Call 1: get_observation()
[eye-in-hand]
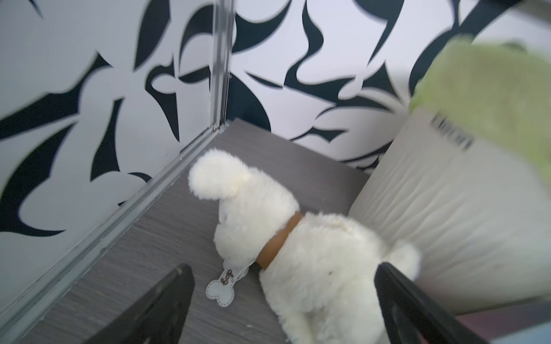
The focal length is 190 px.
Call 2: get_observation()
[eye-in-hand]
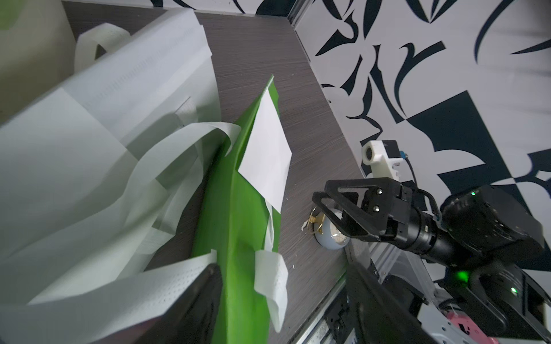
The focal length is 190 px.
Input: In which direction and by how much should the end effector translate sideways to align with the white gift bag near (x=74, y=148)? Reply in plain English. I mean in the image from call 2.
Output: Something like 113 millimetres left.
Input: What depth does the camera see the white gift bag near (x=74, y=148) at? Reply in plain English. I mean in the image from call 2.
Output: Depth: 105 millimetres.
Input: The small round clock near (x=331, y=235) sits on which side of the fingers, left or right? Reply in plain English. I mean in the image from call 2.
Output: Looks like right.
